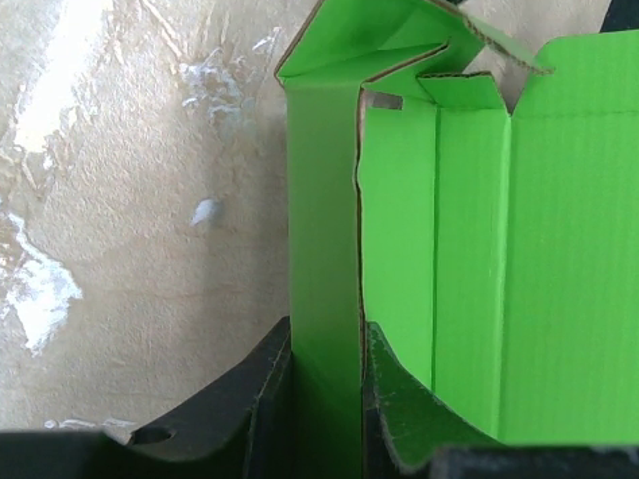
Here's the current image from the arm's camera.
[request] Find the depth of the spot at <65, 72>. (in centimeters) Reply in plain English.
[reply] The distance between the lens and the spot at <65, 72> is 13.6 centimeters.
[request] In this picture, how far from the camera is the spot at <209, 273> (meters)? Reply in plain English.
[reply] In this image, the depth of the spot at <209, 273> is roughly 0.154 meters.
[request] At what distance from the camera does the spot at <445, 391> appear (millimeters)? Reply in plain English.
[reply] In camera coordinates, the spot at <445, 391> has a depth of 176 millimeters.
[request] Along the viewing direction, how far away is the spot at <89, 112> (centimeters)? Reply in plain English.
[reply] The spot at <89, 112> has a depth from the camera of 13.9 centimeters.
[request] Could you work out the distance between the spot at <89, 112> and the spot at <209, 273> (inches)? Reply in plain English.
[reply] Measured point to point, the spot at <89, 112> and the spot at <209, 273> are 2.1 inches apart.
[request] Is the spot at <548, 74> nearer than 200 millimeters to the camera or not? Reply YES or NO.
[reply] YES
